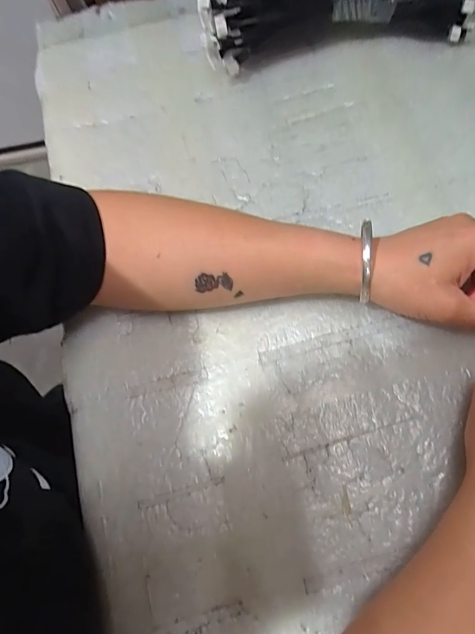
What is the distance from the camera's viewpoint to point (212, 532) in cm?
23.6

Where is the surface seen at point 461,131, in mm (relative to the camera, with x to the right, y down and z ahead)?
(201, -163, 324)

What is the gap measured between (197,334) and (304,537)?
0.165 metres

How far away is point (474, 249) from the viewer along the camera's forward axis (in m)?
0.219

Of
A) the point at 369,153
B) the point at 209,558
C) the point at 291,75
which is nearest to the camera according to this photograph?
the point at 209,558

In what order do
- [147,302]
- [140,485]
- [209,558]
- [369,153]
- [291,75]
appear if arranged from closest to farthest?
[209,558]
[140,485]
[147,302]
[369,153]
[291,75]

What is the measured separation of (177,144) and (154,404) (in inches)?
9.27

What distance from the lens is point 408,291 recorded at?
23.3 cm

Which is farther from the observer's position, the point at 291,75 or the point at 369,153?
the point at 291,75

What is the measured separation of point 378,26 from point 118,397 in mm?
425

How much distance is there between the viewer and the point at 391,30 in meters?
0.383

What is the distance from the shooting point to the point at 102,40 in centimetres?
44.1

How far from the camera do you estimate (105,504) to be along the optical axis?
0.254 m

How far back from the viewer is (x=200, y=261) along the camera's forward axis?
25.8 cm

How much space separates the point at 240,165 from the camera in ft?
1.154

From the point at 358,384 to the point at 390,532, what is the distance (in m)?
0.102

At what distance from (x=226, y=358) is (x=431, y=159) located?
0.249 m

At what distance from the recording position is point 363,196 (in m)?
0.318

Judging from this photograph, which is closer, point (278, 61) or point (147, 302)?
point (147, 302)

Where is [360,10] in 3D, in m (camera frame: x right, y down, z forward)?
(0.119, -0.282, 0.370)

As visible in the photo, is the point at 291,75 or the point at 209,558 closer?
the point at 209,558

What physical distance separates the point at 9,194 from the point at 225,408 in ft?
0.591

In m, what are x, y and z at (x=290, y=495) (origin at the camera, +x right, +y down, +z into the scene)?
(0.036, 0.123, 0.236)
